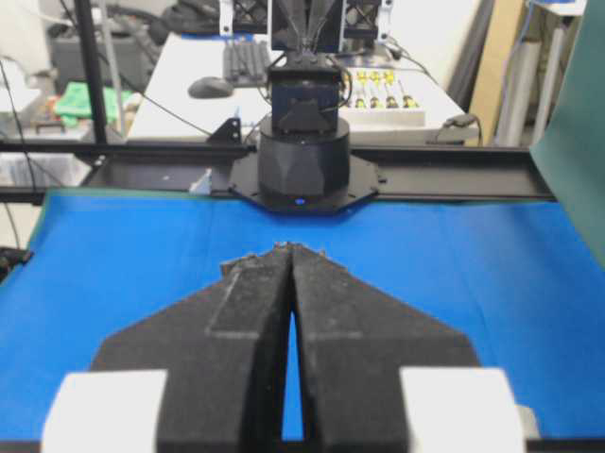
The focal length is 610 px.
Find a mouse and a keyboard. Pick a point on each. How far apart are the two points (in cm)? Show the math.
Mouse: pixel (210, 87), depth ~ 132.2 cm
Keyboard: pixel (248, 64), depth ~ 147.7 cm
Offset across the image ~ 11.5 cm
Depth offset = 147.7 - 132.2 = 15.5 cm
Total distance = sqrt(offset across the image**2 + depth offset**2) = sqrt(11.5**2 + 15.5**2) = 19.3 cm
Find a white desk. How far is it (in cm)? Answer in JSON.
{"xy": [181, 105], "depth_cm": 127.5}
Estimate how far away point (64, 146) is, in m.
0.92
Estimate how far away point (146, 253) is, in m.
0.70
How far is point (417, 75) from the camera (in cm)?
153.8
